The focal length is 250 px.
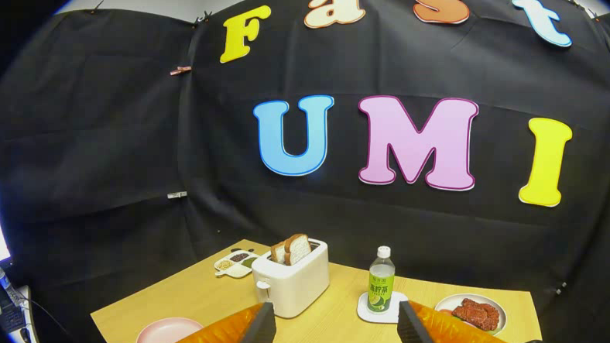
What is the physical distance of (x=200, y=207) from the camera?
47.57 inches

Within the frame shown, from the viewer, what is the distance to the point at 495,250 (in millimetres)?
598

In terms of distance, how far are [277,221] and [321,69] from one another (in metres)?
0.67

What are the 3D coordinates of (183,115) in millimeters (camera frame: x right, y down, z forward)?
(-623, -345, 1175)

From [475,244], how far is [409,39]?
2.538 ft

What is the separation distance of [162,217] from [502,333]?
1.44 metres

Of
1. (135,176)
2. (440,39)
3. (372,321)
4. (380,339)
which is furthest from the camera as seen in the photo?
(135,176)

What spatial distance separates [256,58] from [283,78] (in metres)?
0.19

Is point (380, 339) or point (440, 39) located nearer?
point (380, 339)

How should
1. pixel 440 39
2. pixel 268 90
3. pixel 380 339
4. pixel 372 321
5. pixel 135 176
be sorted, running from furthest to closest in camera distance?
pixel 135 176
pixel 268 90
pixel 440 39
pixel 372 321
pixel 380 339

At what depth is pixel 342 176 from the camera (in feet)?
2.70

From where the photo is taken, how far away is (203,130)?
1.14 meters

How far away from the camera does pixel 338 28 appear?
2.444 feet

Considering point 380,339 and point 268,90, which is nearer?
point 380,339

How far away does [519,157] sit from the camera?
1.782ft

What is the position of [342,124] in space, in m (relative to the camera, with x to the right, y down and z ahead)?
(0.115, -0.175, 0.793)

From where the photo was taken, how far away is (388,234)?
772mm

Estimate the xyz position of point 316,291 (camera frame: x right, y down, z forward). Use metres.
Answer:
(0.026, 0.380, 0.633)

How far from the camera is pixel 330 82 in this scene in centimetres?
78.9

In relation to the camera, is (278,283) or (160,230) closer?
(278,283)

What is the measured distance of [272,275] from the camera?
535 millimetres

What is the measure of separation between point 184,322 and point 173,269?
75.3 centimetres

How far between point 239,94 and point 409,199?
0.80 meters
